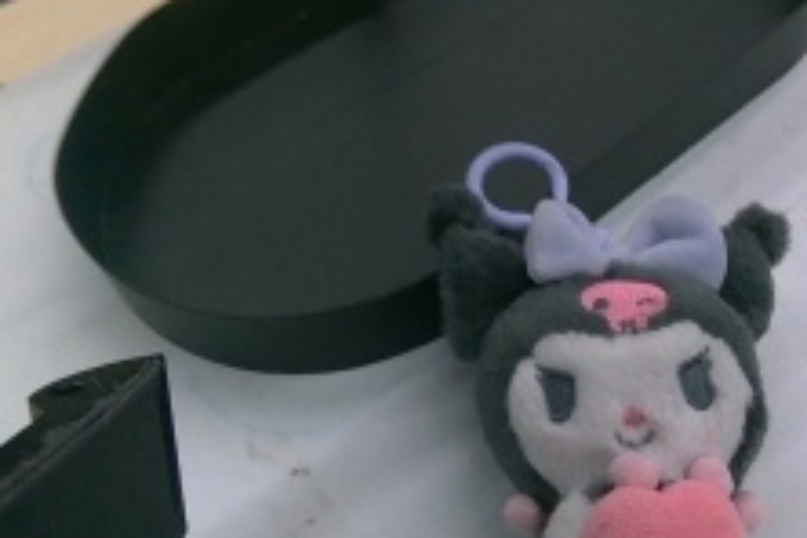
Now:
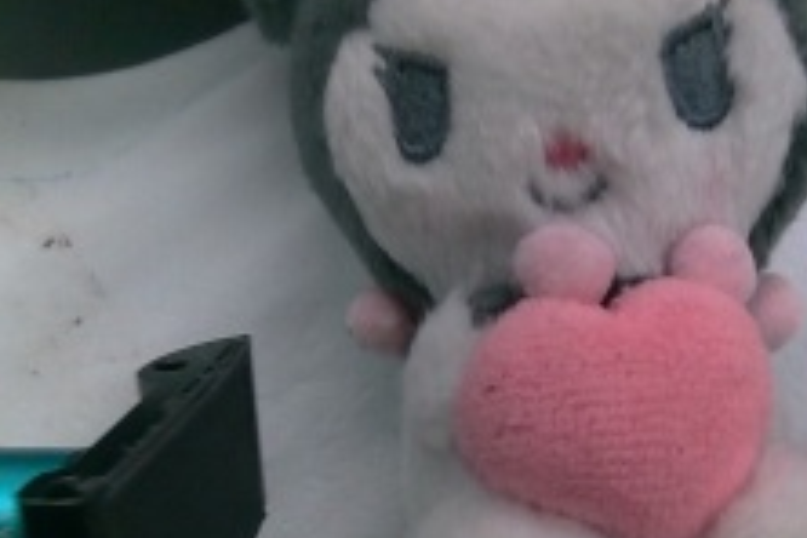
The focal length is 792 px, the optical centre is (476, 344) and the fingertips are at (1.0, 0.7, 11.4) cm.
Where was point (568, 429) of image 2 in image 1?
out of view
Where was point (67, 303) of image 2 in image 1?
[304, 509]
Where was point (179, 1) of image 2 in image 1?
[390, 335]
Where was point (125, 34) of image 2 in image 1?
[353, 352]
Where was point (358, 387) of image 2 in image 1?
out of view
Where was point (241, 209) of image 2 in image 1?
[416, 455]
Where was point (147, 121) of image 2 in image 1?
[358, 401]
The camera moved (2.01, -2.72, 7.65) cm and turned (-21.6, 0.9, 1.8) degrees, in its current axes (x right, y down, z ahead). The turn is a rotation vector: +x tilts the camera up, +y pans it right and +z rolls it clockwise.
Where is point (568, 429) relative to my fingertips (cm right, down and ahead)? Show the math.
In image 1: out of view, so can't triangulate
Depth ≈ 6.9 cm
Right of the camera = (x - centre x) × depth / focal length = (568 - 476) × 6.9 / 792 = 0.8 cm
Down from the camera = (y - centre y) × depth / focal length = (429 - 344) × 6.9 / 792 = 0.7 cm
From the fingertips = (right, down, depth) - fingertips = (0.8, 0.7, 6.9) - (1.0, 0.7, 11.4) = (-0.2, 0.0, -4.5) cm
Is that point where the fingertips would close? maybe
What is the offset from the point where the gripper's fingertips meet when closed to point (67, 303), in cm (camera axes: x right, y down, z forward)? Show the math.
In image 1: (304, 509)
Lens distortion: small
Corrected for the turn = (304, 509) rotated by (21.6, -0.9, -1.8) degrees = (293, 212)
Shift in x = 293 - 67 = 226 px
Pixels from centre = 293 - 476 = -183 px
Depth = (focal length × move right - pixels from centre × move ahead) / shift = (792 × 2.01 - (-183) × 7.65) / 226 = (1591.92 - (-1399.95)) / 226 = 2991.87 / 226 = 13.2 cm
Right of the camera = (x - centre x) × depth / focal length = (67 - 476) × 13.2 / 792 = -6.8 cm
Down from the camera = (y - centre y) × depth / focal length = (303 - 344) × 13.2 / 792 = -0.7 cm
From the fingertips = (right, down, depth) - fingertips = (-6.8, -0.7, 13.2) - (1.0, 0.7, 11.4) = (-7.8, -1.4, 1.8) cm
Is that point where the fingertips would close? no
